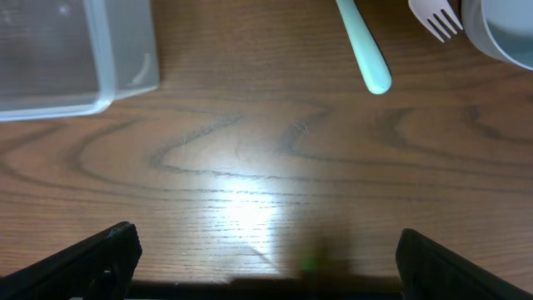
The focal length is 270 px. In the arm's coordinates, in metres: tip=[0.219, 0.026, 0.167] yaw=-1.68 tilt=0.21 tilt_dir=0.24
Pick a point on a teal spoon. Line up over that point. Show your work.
Teal spoon: at (372, 66)
Going straight down, the gripper lands at: (277, 142)
Offset right in the picture ≈ 0.082 m
Offset up in the picture ≈ 0.072 m
Picture right, in the arm's axes = (cos(yaw), sin(yaw)) = (cos(-1.68), sin(-1.68)) = (-0.109, -0.994)
Picture up, in the arm's axes = (-sin(yaw), cos(yaw)) = (0.994, -0.109)
Move = offset right · picture right + offset up · picture up = 0.082 · (-0.109, -0.994) + 0.072 · (0.994, -0.109) = (0.063, -0.089) m
Goal = tip + move = (0.219, 0.026) + (0.063, -0.089) = (0.282, -0.063) m
Distance to move = √(0.063² + (-0.089)²) = 0.109 m
Lined up already (within 0.02 m)? 0.109 ≥ 0.02, so no
